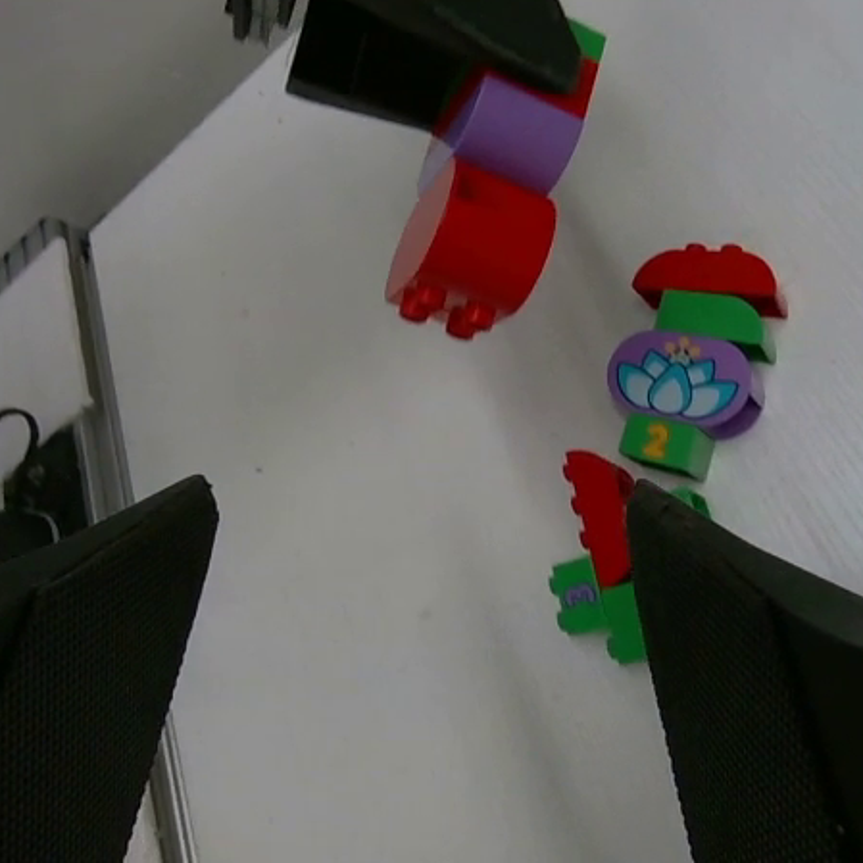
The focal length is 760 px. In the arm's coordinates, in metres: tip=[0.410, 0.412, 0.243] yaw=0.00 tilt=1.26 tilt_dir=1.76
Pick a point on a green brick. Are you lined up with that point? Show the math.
Green brick: at (677, 448)
Going straight down, the gripper lands at: (698, 590)
Offset right in the image ≈ 0.004 m
Offset up in the image ≈ 0.056 m
Image right, in the arm's axes = (cos(yaw), sin(yaw)) = (cos(0.00), sin(0.00)) = (1.000, 0.000)
Image up, in the arm's axes = (-sin(yaw), cos(yaw)) = (0.000, 1.000)
Move = offset right × image right + offset up × image up = 0.004 × (1.000, 0.000) + 0.056 × (0.000, 1.000) = (0.004, 0.056) m
Goal = tip + move = (0.410, 0.412) + (0.004, 0.056) = (0.414, 0.468) m
Length of the move = √(0.004² + 0.056²) = 0.056 m
Lined up (within 0.02 m)? 0.056 ≥ 0.02, so no
